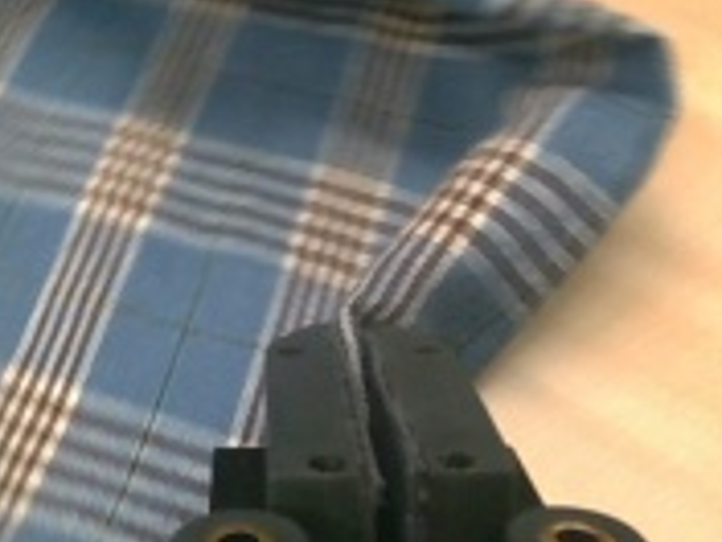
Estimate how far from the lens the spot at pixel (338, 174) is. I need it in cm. I'd estimate 13.8 cm.
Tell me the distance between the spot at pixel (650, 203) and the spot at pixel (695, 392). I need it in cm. Roughly 2.9 cm.
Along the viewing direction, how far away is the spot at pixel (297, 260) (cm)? Close to 12.7 cm.
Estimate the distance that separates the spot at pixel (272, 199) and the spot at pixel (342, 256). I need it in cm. Close to 1.9 cm.
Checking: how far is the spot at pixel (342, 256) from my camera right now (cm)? About 12.4 cm from the camera.
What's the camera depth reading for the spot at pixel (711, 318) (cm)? Depth: 13.0 cm.
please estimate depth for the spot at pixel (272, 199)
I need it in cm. Around 13.7 cm.
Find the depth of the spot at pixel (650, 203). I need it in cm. It's 13.6 cm away.
